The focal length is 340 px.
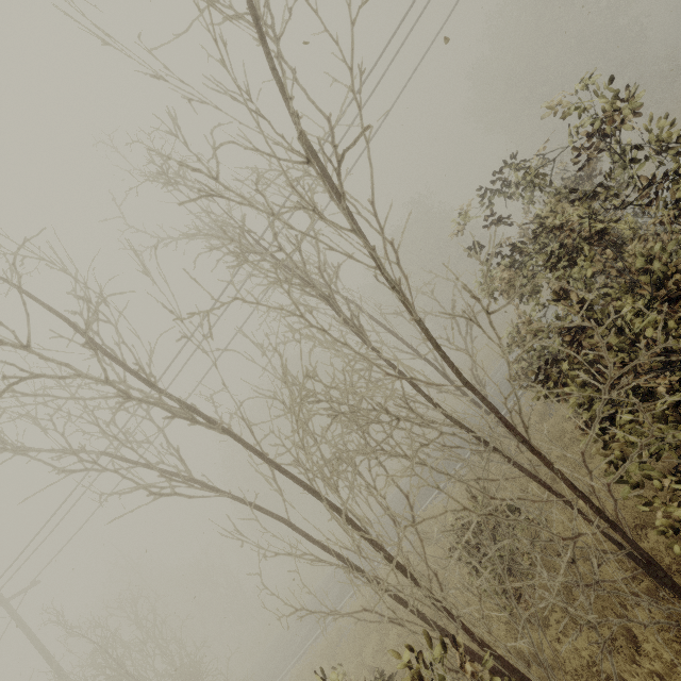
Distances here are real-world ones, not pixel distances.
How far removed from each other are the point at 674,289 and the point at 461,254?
3197 centimetres

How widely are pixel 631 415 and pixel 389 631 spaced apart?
10357 mm

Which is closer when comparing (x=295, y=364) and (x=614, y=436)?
(x=614, y=436)

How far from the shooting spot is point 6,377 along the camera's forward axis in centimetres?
364

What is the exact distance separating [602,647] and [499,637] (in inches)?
177

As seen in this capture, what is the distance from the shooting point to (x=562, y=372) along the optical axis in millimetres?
4855

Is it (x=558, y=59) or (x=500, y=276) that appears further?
(x=558, y=59)

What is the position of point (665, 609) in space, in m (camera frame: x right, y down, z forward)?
(3.74, 3.09, 3.92)

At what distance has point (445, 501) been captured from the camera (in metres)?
14.7

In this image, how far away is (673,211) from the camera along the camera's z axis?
13.2 ft

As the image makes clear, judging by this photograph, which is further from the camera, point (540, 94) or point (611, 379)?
point (540, 94)

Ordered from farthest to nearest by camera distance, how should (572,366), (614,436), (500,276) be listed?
(500,276) → (572,366) → (614,436)

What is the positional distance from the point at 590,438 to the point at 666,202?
2880 millimetres

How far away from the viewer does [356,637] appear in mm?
12680

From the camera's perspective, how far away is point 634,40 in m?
30.4

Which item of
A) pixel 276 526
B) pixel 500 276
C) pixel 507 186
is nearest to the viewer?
pixel 500 276

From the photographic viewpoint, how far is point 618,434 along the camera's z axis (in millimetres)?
4246
